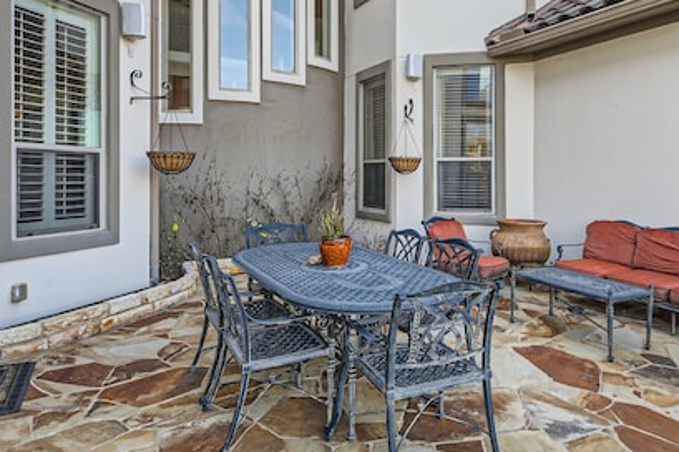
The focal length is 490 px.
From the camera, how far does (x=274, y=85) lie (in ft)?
23.8

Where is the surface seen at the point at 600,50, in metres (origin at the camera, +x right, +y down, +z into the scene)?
(3.07, -2.06, 5.23)

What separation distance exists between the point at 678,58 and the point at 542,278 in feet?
8.77

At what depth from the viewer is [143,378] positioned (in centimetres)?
385

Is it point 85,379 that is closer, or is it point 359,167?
point 85,379

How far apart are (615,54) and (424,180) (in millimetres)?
2870

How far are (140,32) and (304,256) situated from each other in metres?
3.13

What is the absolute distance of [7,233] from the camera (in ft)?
14.6

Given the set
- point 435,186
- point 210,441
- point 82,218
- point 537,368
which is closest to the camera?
point 210,441

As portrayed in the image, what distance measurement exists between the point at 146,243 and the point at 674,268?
17.9 feet

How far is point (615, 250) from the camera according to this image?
16.1 ft

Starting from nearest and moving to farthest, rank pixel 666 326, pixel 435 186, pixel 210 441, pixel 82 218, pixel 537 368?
pixel 210 441
pixel 537 368
pixel 666 326
pixel 82 218
pixel 435 186

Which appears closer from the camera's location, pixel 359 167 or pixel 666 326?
pixel 666 326

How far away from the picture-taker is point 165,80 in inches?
273

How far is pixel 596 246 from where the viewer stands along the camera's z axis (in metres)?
5.12

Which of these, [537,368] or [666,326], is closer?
[537,368]

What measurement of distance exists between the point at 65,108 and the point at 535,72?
538 centimetres

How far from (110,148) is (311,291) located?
3.34 m

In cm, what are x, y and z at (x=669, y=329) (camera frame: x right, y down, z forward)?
(311, 99, 431)

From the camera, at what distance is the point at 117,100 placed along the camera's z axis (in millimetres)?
5264

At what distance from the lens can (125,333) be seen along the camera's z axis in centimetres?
485

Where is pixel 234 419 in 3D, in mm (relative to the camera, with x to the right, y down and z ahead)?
(-516, 990, 2774)

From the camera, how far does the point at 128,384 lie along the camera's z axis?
12.3 feet
